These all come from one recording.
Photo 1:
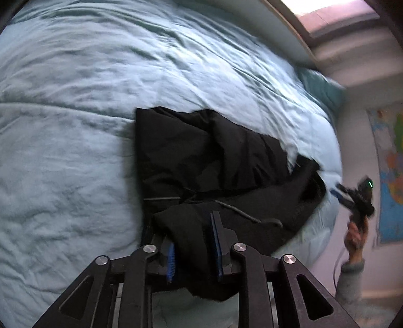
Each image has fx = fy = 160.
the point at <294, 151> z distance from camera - 63.5 cm
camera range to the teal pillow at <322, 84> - 70.6 cm
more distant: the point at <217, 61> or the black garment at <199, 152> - the point at <217, 61>
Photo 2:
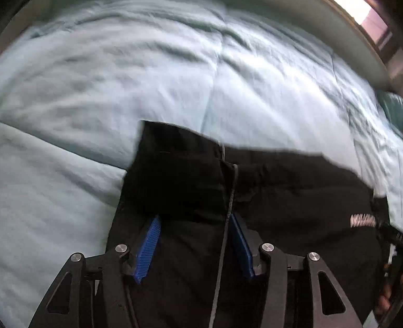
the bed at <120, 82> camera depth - 17.2 cm
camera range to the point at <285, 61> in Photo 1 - 68.9 cm
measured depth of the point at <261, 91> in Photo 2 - 22.5 cm
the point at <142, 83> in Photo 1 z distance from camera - 30.0 cm
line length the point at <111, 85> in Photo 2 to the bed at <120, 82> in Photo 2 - 1.4 cm
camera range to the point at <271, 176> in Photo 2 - 15.1 cm
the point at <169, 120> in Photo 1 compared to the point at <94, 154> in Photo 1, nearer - the point at <94, 154> in Photo 1
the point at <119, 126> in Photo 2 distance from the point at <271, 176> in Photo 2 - 16.6 cm
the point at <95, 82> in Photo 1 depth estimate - 23.7 cm
